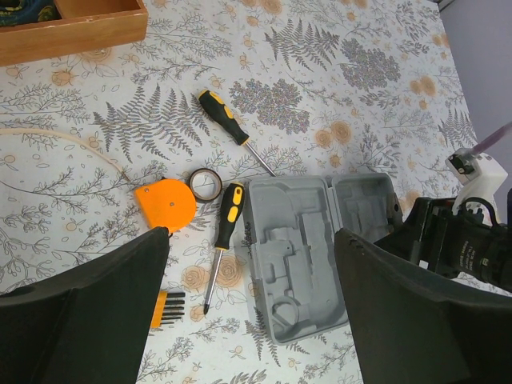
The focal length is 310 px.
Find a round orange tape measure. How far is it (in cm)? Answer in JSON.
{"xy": [166, 200], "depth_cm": 34.2}
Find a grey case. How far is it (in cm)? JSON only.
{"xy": [296, 215], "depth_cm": 42.2}
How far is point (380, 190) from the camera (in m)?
0.49
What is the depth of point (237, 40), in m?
0.46
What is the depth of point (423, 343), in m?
0.07
